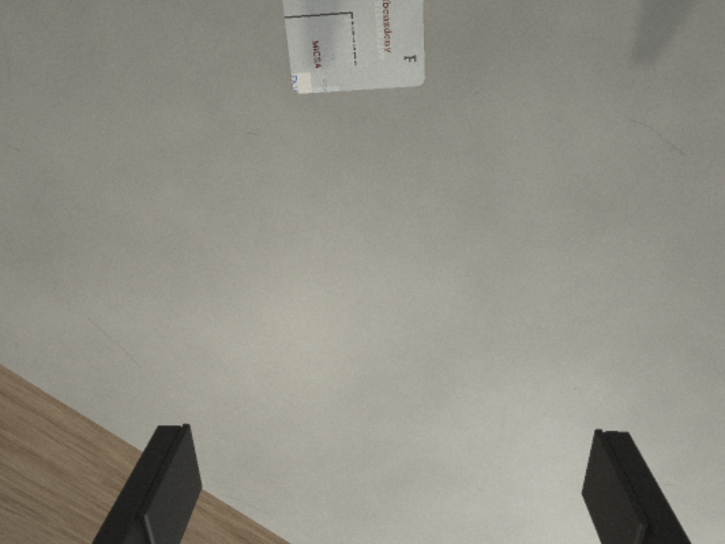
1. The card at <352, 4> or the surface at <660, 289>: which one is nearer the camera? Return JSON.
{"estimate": "card at <352, 4>"}
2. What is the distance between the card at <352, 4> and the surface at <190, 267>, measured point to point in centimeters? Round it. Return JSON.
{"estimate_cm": 14}
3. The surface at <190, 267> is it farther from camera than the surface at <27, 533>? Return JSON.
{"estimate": false}
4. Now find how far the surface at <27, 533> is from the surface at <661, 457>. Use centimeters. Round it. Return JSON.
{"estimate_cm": 171}
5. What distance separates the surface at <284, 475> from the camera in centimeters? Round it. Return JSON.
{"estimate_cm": 31}
